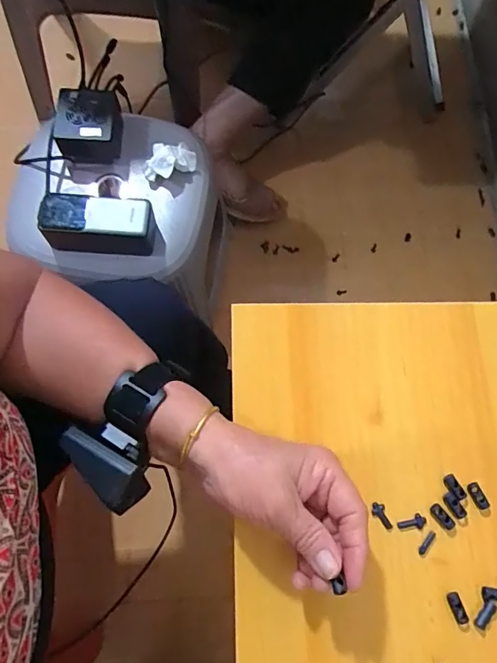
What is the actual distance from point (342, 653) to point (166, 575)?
0.516 meters

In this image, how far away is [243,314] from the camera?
366 millimetres

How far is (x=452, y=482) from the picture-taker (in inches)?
12.93

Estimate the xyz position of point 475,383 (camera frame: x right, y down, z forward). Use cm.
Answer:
(17.4, 4.0, 34.9)

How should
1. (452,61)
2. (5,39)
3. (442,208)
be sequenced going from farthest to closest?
1. (452,61)
2. (442,208)
3. (5,39)

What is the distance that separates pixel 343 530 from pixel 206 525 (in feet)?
1.768

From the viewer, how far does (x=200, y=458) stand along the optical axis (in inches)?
11.41

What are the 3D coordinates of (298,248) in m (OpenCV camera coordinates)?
(0.102, -0.168, 0.924)

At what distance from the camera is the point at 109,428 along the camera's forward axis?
31.6 cm

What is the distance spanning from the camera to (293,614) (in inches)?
11.98

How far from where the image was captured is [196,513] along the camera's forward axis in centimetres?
75.1

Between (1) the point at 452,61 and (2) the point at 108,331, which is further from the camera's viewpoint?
(1) the point at 452,61

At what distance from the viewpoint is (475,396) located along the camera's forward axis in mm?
348

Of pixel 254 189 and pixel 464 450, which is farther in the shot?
pixel 254 189

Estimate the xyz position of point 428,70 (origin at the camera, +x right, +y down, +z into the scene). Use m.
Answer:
(0.378, -0.550, 0.958)

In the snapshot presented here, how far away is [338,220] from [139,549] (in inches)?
27.22

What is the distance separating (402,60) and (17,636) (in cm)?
109.9

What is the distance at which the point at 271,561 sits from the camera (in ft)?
1.007

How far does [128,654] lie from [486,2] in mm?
1457

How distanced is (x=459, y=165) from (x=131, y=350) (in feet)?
2.796

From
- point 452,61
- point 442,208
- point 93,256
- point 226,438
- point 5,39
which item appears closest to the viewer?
point 226,438

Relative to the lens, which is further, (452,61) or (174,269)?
(452,61)

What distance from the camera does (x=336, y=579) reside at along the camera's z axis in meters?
0.258
